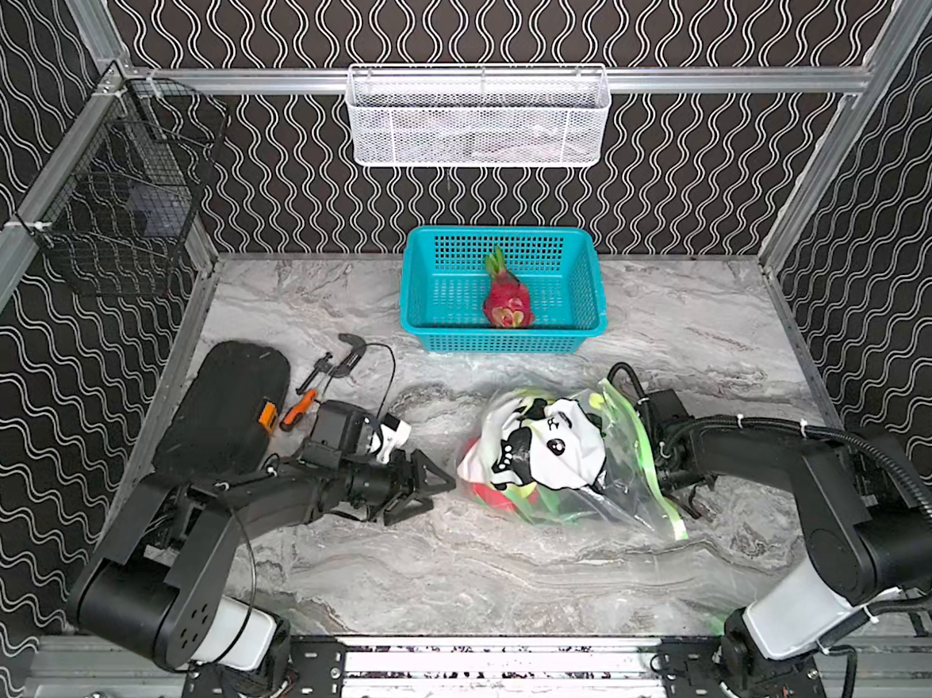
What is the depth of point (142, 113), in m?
0.973
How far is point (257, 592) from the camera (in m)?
0.828
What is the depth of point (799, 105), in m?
1.007
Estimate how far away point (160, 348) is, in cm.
110.3
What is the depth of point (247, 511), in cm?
48.9
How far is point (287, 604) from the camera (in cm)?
82.1
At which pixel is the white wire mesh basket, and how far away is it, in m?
(473, 118), 1.053 m
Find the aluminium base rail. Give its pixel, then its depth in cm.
(377, 676), 77.2 cm
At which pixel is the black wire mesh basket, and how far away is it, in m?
(134, 172), 1.025 m
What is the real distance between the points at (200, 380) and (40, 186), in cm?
36.6
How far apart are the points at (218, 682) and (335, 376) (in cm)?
47.3
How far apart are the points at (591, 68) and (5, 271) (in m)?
0.867
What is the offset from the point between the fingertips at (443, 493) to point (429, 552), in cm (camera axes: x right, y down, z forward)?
-2.1, 8.4, -0.5
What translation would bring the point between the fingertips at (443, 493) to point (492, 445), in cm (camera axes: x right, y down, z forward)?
7.0, -7.6, -2.4
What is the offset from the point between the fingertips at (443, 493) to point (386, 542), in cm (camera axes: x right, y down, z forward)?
-8.4, 7.3, 0.6
